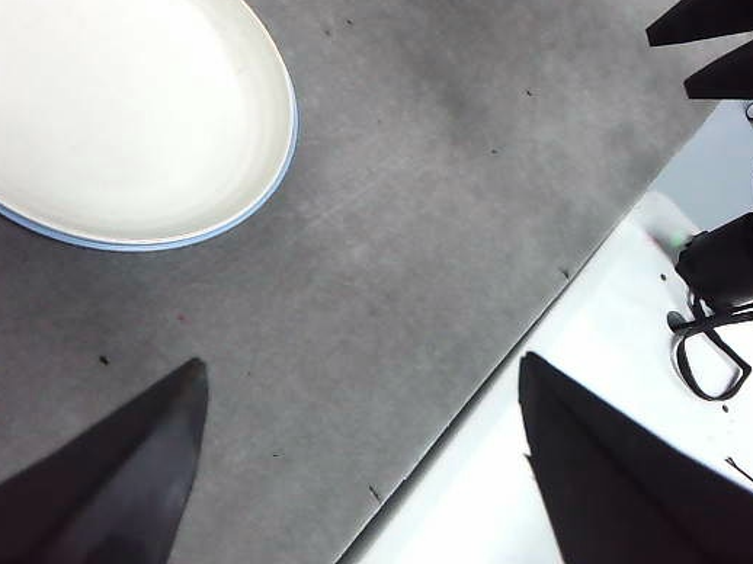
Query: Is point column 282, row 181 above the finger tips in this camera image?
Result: yes
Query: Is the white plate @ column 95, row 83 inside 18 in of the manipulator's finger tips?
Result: yes
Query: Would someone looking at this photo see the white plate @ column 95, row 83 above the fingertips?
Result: yes
